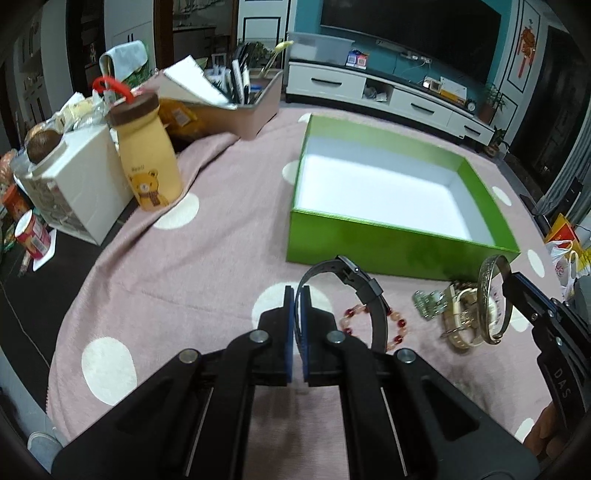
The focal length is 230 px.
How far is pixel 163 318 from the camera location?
17.2 cm

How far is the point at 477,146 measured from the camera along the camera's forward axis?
1.65 m

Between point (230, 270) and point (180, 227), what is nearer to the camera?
point (230, 270)

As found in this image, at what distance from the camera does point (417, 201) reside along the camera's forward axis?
1.003ft

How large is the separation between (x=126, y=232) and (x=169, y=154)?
104 mm

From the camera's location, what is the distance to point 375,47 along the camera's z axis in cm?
136.6

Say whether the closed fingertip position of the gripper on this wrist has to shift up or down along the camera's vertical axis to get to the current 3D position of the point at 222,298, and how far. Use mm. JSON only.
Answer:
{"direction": "down", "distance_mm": 24}

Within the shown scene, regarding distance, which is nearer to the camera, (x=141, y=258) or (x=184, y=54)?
(x=141, y=258)

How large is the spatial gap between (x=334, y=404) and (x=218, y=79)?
0.49 metres

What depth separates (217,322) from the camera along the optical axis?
0.586 ft

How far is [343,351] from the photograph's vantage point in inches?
2.63

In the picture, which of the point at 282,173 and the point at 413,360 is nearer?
the point at 413,360

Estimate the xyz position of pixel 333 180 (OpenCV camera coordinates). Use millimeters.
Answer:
(54, -76, 312)

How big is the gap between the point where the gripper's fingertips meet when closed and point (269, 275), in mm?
87

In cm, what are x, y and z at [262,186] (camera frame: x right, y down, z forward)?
(-4.3, -6.3, 29.3)

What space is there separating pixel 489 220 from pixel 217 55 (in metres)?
3.83

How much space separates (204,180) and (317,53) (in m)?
1.65

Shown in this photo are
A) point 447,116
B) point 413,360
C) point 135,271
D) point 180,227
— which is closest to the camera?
point 413,360

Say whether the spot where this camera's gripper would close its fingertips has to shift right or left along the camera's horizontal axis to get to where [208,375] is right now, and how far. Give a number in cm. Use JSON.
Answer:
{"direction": "left", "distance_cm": 2.8}

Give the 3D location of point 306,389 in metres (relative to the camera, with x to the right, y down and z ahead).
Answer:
(0.008, 0.124, 0.150)

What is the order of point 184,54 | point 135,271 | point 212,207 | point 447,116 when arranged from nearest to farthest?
point 135,271
point 212,207
point 447,116
point 184,54

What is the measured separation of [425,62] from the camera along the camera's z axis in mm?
1332

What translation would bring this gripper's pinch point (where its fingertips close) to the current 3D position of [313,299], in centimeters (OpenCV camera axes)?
(1.7, 2.5, 7.2)

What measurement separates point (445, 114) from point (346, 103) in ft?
2.95

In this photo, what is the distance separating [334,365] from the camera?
0.07 meters

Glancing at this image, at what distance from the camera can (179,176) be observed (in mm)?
263

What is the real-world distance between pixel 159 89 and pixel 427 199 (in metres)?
0.43
